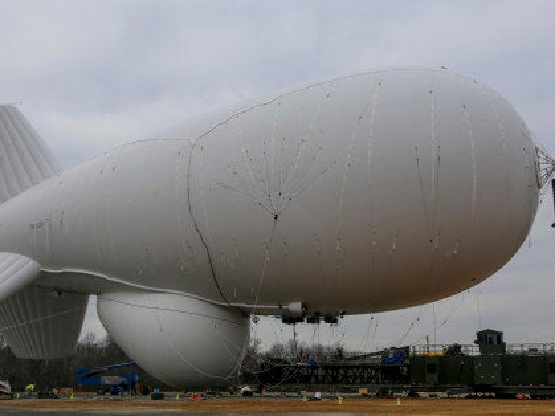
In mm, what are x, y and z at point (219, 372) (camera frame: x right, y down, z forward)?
(-2099, 5933, 24189)

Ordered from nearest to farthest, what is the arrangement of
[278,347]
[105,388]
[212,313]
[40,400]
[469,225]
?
[469,225]
[212,313]
[40,400]
[278,347]
[105,388]

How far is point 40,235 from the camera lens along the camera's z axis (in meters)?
25.9

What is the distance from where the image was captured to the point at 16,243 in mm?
26667

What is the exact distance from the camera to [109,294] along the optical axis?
25672 mm

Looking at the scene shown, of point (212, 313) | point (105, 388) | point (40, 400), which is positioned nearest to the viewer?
point (212, 313)

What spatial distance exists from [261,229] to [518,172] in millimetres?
7773

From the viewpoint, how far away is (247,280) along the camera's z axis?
22462 millimetres

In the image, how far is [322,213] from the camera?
19.9 metres

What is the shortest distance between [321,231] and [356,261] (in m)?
1.45

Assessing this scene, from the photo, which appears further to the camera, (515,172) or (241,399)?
(241,399)

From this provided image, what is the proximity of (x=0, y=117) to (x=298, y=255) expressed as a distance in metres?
17.5

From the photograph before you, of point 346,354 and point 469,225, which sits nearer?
point 469,225

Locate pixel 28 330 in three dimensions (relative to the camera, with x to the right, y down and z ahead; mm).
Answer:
(-12219, 6016, 32669)

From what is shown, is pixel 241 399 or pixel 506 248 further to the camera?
pixel 241 399

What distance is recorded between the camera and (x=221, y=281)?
22930 millimetres

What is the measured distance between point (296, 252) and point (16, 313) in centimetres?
1799

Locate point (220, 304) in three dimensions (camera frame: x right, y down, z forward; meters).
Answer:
(-2.04, 3.44, 24.07)

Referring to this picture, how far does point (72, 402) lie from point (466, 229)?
16.7 metres

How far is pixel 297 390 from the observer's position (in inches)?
1287

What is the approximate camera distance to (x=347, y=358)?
33.0 m

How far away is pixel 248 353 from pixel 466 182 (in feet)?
39.0

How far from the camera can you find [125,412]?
1704 cm
